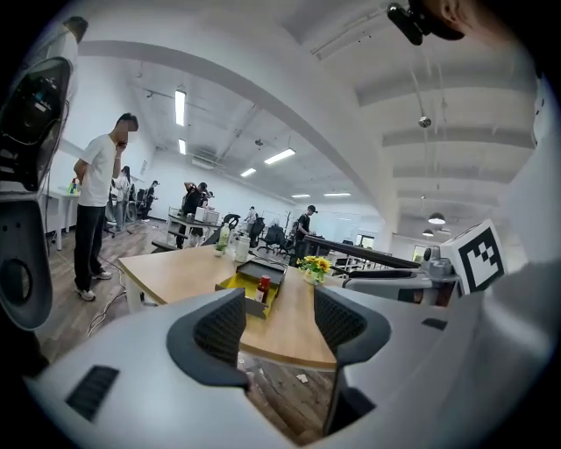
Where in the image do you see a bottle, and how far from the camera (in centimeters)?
264,288, 42 centimetres
